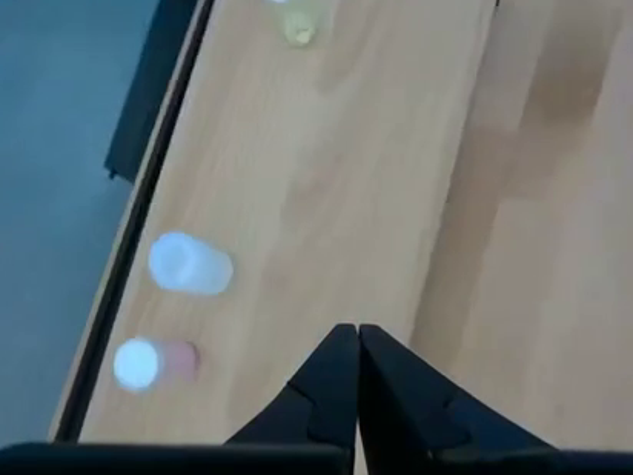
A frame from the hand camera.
Operator: A sideways reach starts at the white-topped medicine bottle at column 301, row 29 and ends at the white bottle at column 189, row 265. Which image direction is that, left or right?
Robot: Left
Operator: When the white bottle at column 189, row 265 and the white-topped medicine bottle at column 301, row 29 are slid together sideways, which edge of the white-topped medicine bottle at column 301, row 29 makes contact, left or right?
Robot: Left
